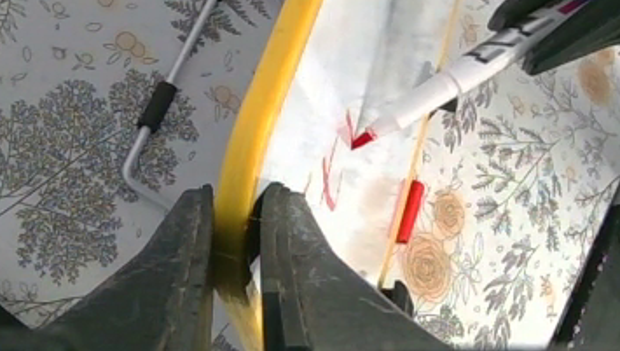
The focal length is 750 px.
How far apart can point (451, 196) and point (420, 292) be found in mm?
71

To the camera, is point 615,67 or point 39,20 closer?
point 39,20

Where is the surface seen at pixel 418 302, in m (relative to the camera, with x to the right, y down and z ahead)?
(0.063, 0.074, 0.455)

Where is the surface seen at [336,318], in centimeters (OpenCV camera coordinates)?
(0.3, 1.5, 8.3)

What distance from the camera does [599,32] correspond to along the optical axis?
0.216 metres

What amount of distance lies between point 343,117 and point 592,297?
0.414 metres

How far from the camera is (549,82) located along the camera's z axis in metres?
0.587

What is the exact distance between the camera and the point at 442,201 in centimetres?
48.7

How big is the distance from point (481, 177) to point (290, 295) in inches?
17.34

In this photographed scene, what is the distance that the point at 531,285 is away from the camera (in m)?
0.519

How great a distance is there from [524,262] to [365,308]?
1.502 feet

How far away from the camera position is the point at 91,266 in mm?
341

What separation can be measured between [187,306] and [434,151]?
0.417 meters

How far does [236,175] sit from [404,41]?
0.442ft

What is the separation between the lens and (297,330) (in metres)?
0.078

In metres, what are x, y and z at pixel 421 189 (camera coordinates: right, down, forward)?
(0.067, 0.008, 0.467)

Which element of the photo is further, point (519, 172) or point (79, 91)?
point (519, 172)

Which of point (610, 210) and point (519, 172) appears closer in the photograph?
point (519, 172)

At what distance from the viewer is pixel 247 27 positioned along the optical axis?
1.394ft

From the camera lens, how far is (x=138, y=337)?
0.074 metres

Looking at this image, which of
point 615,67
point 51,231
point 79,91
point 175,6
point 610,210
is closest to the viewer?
point 51,231

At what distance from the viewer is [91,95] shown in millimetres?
359

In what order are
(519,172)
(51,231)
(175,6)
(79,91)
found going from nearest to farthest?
(51,231), (79,91), (175,6), (519,172)
